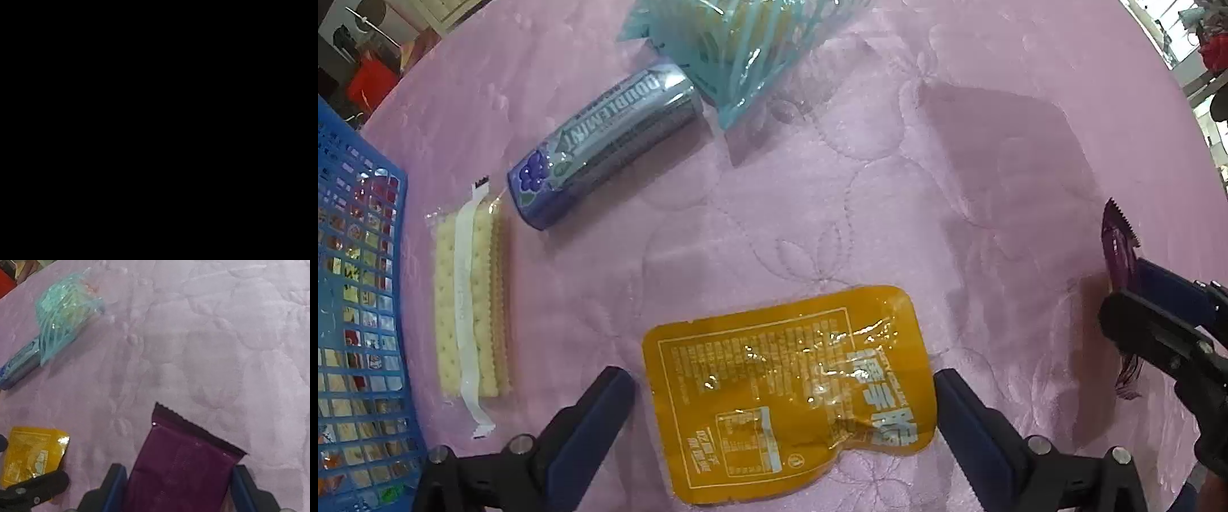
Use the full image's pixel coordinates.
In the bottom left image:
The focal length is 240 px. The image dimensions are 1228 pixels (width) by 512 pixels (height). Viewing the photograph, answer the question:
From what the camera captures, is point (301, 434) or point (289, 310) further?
point (289, 310)

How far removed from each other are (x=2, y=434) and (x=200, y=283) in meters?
0.271

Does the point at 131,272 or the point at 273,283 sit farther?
the point at 131,272

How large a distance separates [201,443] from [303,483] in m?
0.070

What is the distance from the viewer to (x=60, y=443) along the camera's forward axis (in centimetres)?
18.6

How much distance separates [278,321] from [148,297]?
0.406ft

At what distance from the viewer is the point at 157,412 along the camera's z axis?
11.9 centimetres

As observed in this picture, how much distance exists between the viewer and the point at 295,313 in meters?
0.155

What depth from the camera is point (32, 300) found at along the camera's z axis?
1.153 feet

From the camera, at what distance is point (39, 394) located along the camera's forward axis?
0.234 m

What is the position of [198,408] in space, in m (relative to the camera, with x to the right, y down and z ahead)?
(0.029, 0.015, 0.157)

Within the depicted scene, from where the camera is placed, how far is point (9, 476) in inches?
7.65

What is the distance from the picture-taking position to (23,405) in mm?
241

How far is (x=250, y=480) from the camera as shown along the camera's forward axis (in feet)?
0.298

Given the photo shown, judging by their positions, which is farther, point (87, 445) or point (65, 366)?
point (65, 366)

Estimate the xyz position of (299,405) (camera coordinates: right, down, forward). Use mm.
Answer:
(89, 11, 129)

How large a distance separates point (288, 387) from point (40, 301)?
26.5 cm
